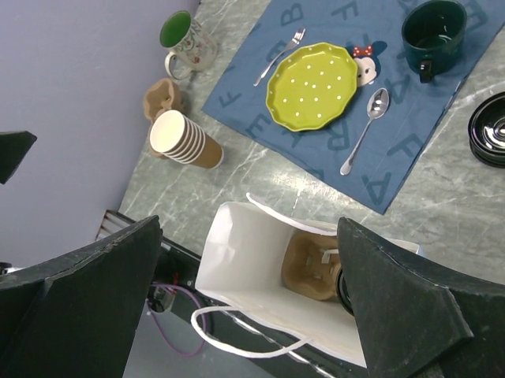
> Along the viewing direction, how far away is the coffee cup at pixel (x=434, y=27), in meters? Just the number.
0.511
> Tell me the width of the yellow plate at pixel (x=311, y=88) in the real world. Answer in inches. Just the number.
7.5
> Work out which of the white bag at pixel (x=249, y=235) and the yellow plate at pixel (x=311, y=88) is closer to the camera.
white bag
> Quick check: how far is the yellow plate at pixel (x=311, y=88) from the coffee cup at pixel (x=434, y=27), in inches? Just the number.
9.2
